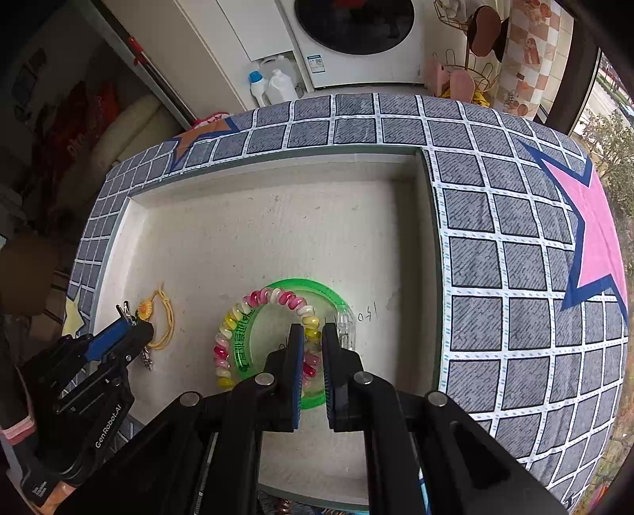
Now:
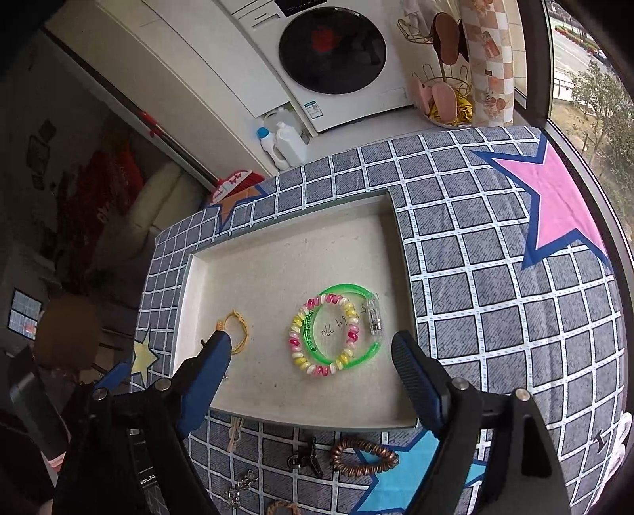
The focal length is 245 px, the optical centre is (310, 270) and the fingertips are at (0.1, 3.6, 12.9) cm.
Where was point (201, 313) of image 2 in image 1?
[130, 277]
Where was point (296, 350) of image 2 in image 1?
[221, 365]
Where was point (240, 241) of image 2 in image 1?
[191, 185]
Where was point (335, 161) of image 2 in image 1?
[338, 102]
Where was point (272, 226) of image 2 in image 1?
[234, 169]
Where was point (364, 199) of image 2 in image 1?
[374, 155]
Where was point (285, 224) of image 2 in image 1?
[254, 168]
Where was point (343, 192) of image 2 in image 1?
[344, 141]
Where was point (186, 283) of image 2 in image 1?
[117, 234]
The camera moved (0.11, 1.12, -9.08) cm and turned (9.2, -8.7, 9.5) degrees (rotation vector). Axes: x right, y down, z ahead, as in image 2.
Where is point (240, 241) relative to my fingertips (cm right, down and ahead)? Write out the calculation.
In image 1: (191, 185)
Lens distortion: too large to triangulate
Estimated depth ≈ 31.0 cm
Right of the camera ≈ -9.2 cm
Down from the camera ≈ -3.8 cm
From the fingertips = (right, down, depth) − fingertips = (-9.2, -3.8, 31.0) − (0.1, 3.6, 12.9) = (-9.3, -7.4, 18.1) cm
Would closing now pinch that exact spot? no
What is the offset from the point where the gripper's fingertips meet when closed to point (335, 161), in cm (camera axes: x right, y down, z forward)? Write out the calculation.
In image 1: (338, 102)
Lens distortion: too large to triangulate
Estimated depth ≈ 31.1 cm
Right of the camera ≈ 3.4 cm
Down from the camera ≈ -15.1 cm
From the fingertips = (right, down, depth) − fingertips = (3.4, -15.1, 31.1) − (0.1, 3.6, 12.9) = (3.3, -18.7, 18.2) cm
Would closing now pinch that exact spot? no
